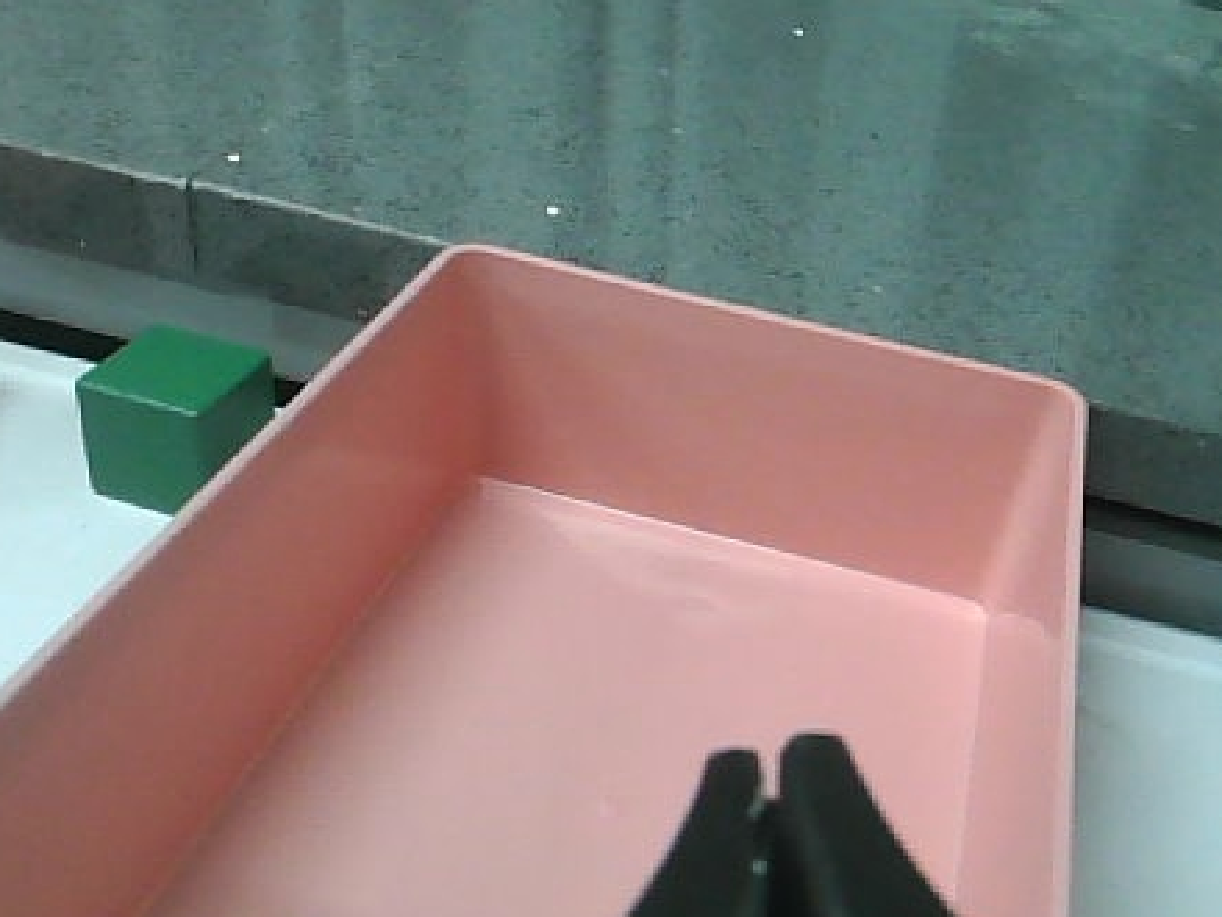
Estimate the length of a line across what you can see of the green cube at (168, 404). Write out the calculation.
Physical size ≈ 7.2 cm
Endpoints: (90, 480), (232, 343)
Apparent size = √((232 − 90)² + (480 − 343)²) = 197 px
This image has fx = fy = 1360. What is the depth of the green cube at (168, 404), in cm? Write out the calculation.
Depth = focal length × physical size ÷ apparent size = 1360 × 7.2 ÷ 197 = 49.7 cm
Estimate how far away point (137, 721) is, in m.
0.35
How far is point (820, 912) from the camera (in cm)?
8.6
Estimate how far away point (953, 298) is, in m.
0.56
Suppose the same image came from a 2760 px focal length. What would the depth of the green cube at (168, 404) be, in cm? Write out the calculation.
Depth = focal length × physical size ÷ apparent size = 2760 × 7.2 ÷ 197 = 100.9 cm
